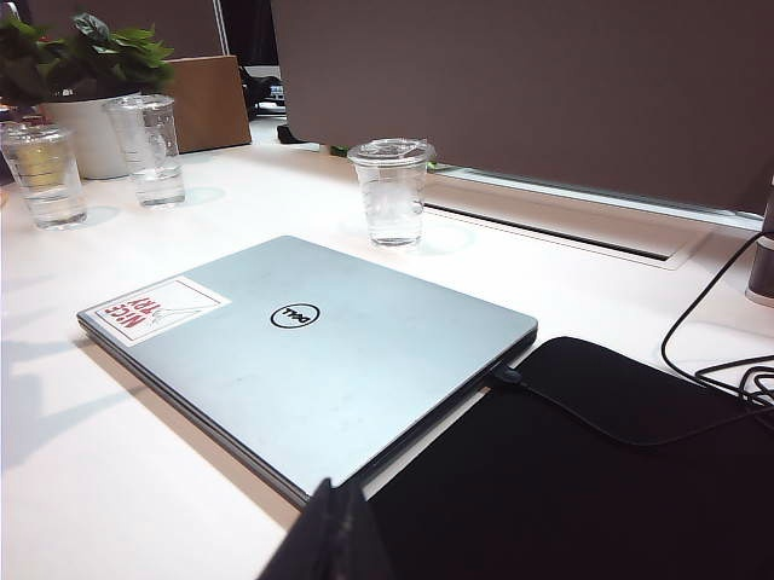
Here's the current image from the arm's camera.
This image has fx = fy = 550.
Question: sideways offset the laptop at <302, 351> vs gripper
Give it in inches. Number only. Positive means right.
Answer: -2.5

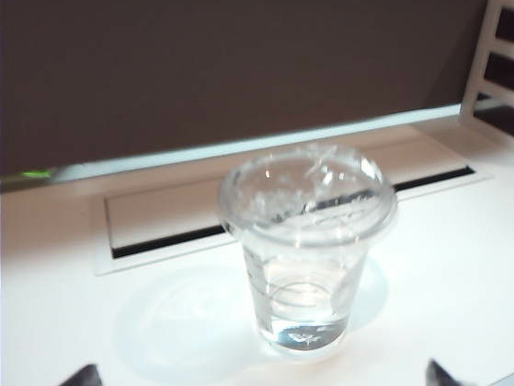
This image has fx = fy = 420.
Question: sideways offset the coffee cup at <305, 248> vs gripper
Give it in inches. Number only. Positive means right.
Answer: 0.4

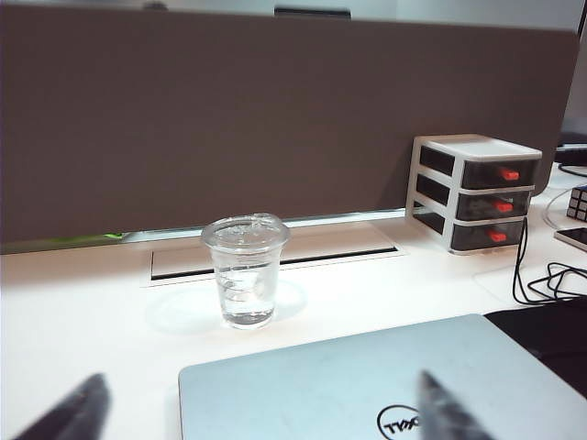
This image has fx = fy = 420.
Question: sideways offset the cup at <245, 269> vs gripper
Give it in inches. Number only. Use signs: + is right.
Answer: -2.0

